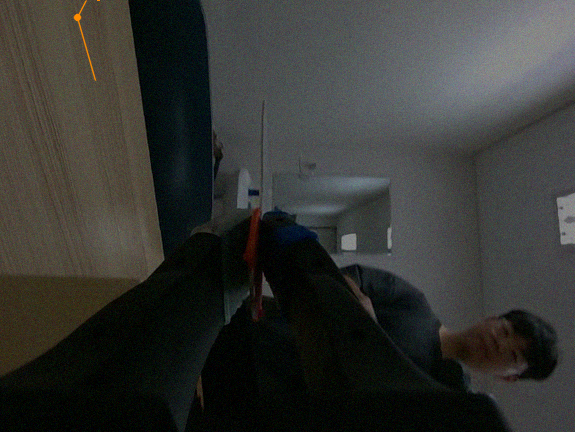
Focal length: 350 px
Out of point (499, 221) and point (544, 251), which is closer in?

point (544, 251)

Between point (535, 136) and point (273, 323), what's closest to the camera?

point (273, 323)

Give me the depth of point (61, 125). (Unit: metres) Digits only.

0.29

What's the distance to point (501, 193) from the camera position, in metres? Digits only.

2.40

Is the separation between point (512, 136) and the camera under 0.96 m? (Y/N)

N.

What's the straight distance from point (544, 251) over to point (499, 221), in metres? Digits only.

0.42

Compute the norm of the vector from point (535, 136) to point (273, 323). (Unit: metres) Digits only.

2.00

